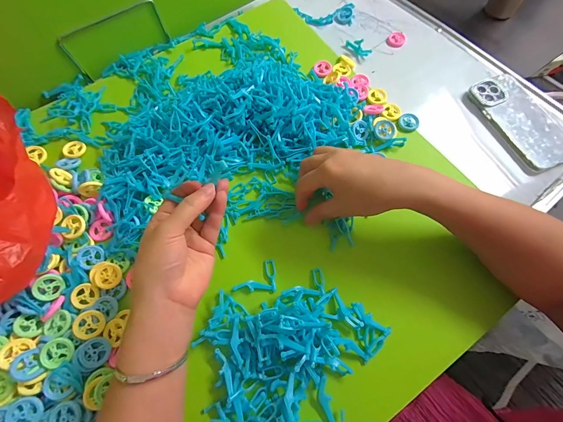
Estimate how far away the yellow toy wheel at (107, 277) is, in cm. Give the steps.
Endpoints: (89, 275), (122, 275)
Actual size: about 4.0 cm
Apparent size = 122 - 89 = 33 px
Focal length: about 270 px
Depth = focal length * actual size / apparent size = 270 * 4.0 / 33 = 32.7 cm
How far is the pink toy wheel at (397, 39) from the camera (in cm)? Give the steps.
Endpoints: (385, 40), (406, 40)
Actual size: about 3.6 cm
Apparent size = 406 - 385 = 21 px
Depth = focal length * actual size / apparent size = 270 * 3.6 / 21 = 46.3 cm
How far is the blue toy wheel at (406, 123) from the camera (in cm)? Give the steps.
Endpoints: (397, 122), (419, 122)
Actual size: about 3.2 cm
Apparent size = 419 - 397 = 22 px
Depth = focal length * actual size / apparent size = 270 * 3.2 / 22 = 39.3 cm
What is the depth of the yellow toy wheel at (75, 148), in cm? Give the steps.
Endpoints: (61, 149), (86, 149)
Actual size: about 3.5 cm
Apparent size = 86 - 61 = 25 px
Depth = focal length * actual size / apparent size = 270 * 3.5 / 25 = 37.8 cm
